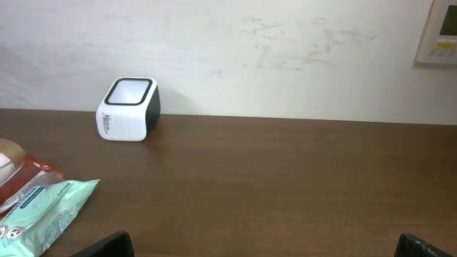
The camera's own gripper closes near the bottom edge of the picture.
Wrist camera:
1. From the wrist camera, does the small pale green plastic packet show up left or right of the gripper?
left
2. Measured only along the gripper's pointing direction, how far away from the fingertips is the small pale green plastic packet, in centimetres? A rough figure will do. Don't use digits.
fifteen centimetres
